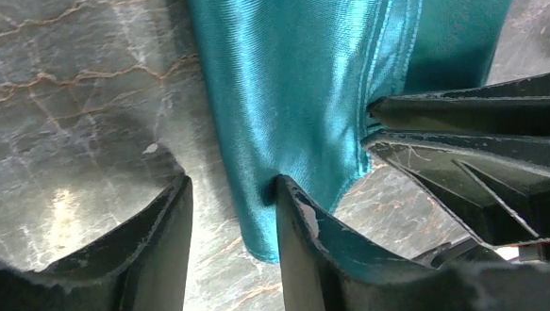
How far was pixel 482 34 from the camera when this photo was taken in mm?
196

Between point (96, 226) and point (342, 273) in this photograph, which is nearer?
point (342, 273)

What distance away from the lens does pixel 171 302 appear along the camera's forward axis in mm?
101

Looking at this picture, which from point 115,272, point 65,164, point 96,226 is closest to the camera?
point 115,272

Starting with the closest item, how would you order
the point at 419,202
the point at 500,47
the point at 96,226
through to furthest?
the point at 96,226 < the point at 500,47 < the point at 419,202

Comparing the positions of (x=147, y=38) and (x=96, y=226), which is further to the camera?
(x=96, y=226)

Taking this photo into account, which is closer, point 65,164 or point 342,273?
point 342,273

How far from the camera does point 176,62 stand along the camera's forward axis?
117 mm

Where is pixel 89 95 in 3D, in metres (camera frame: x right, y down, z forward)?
(-0.051, -0.016, 0.106)

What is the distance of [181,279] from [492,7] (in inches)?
6.94

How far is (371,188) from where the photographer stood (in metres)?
0.254

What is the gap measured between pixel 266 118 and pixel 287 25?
0.031m

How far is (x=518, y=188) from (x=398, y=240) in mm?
177

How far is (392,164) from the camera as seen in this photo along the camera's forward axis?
0.191 m

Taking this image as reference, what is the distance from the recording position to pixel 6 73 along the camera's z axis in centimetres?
8.9

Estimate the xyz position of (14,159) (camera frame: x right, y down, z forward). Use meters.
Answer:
(-0.070, 0.001, 0.103)

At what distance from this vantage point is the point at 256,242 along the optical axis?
17.1cm

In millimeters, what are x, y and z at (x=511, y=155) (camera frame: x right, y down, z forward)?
(87, 0, 158)

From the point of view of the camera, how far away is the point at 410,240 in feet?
1.224

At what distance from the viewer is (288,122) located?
0.490 ft

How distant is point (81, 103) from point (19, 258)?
57mm

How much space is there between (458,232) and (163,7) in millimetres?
441
